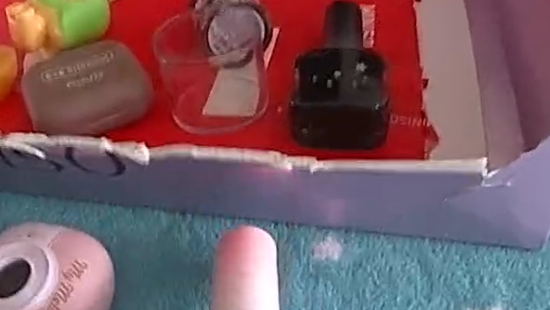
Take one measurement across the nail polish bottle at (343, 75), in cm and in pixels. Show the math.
True span ≈ 3.1 cm
Edge pixels: (294, 75), (386, 75)
Span in the image = 386 − 294 = 92 px
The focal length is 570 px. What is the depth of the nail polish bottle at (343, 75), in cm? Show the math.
Depth = focal length × true span / span in the image = 570 × 3.1 / 92 = 19.2 cm
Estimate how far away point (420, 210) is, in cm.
15.1
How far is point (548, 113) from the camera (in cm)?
16.2
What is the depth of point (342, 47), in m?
0.200
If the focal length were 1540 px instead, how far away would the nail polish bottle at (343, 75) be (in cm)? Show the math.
Depth = focal length × true span / span in the image = 1540 × 3.1 / 92 = 51.9 cm
